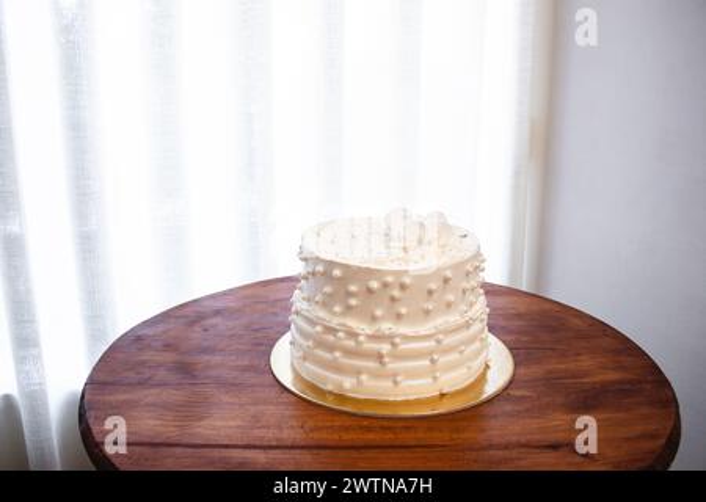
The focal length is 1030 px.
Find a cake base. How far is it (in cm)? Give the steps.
Location: (399, 407)
Opposite edges: (276, 378), (505, 385)
Size in pixels = √((505 - 276)² + (385 - 378)²) = 229 px
Real size ≈ 23.6 cm
Distance from the camera = focal length × real size / size in pixels = 1030 × 23.6 / 229 = 106.1 cm
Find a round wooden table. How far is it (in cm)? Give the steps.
Location: (262, 424)
Opposite edges: (83, 391), (676, 405)
Size in pixels = √((676 - 83)² + (405 - 391)²) = 593 px
Real size ≈ 59.6 cm
Distance from the camera = focal length × real size / size in pixels = 1030 × 59.6 / 593 = 103.5 cm
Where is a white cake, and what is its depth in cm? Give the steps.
Location: (389, 308)
Opposite edges: (292, 309), (485, 306)
Size in pixels = √((485 - 292)² + (309 - 306)²) = 193 px
Real size ≈ 19.6 cm
Distance from the camera = focal length × real size / size in pixels = 1030 × 19.6 / 193 = 104.6 cm
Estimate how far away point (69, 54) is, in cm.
144.3
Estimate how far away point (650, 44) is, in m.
1.476
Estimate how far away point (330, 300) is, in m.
1.051
